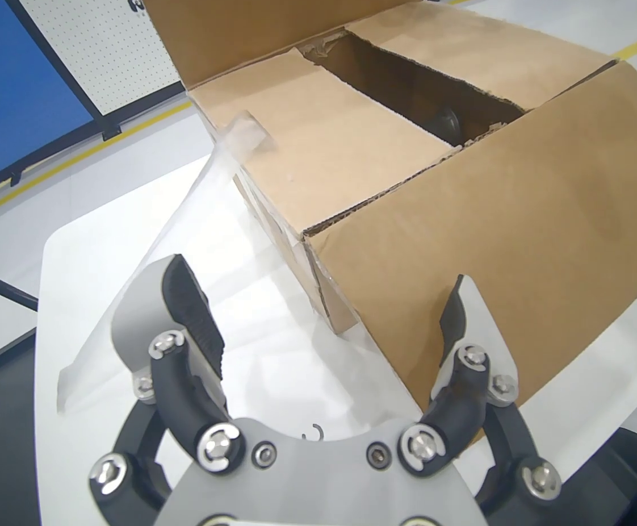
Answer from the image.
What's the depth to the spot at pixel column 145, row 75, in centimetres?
173.8 cm.
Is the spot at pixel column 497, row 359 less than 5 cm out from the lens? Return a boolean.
False
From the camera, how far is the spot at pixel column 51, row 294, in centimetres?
35.9 cm.
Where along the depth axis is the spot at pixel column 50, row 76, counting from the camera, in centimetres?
146.4 cm.
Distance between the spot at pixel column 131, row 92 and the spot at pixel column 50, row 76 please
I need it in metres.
0.435 m.
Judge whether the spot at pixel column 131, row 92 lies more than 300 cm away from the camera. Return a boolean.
False
